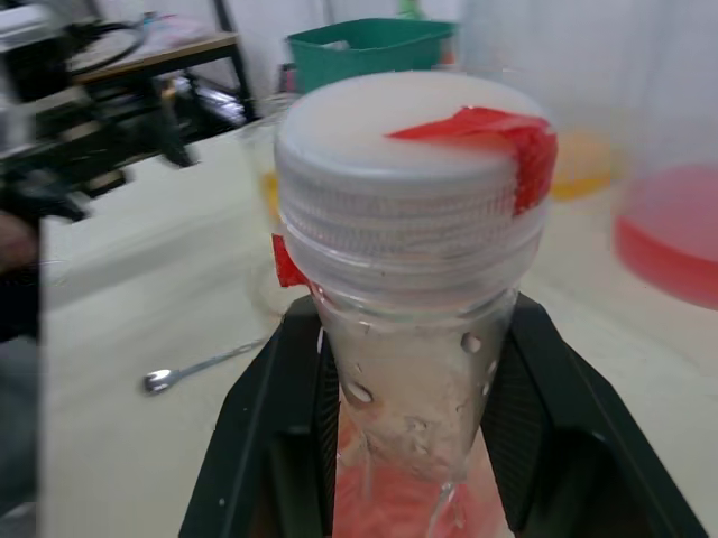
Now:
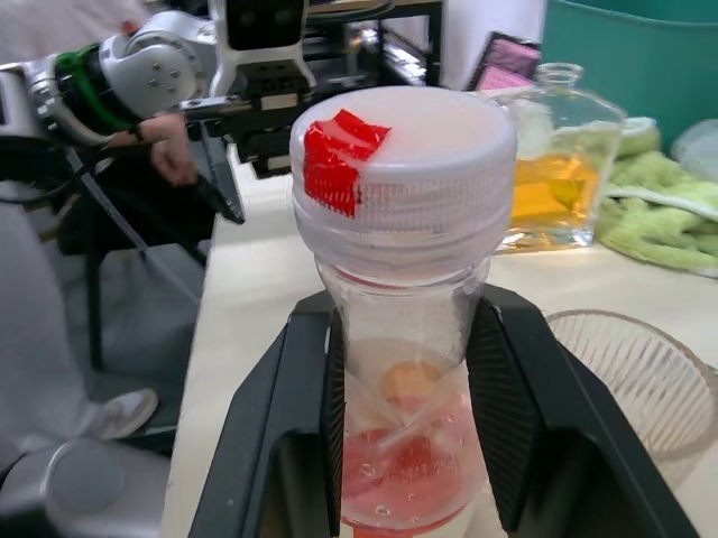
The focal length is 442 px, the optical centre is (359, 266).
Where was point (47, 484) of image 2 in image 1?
out of view
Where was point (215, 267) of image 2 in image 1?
[61, 321]
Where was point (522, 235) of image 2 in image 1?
hidden
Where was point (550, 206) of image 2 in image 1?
hidden
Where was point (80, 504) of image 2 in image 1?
out of view
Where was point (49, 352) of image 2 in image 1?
out of view
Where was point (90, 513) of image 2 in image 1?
out of view
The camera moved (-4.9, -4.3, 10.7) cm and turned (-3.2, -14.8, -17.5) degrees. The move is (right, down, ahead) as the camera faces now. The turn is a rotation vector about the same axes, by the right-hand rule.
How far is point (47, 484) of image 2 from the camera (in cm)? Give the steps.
In image 1: out of view, so can't triangulate
Depth by eye ≈ 33.9 cm
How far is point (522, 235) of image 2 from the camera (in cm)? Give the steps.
In image 1: hidden, so can't triangulate
Depth by eye ≈ 36.7 cm
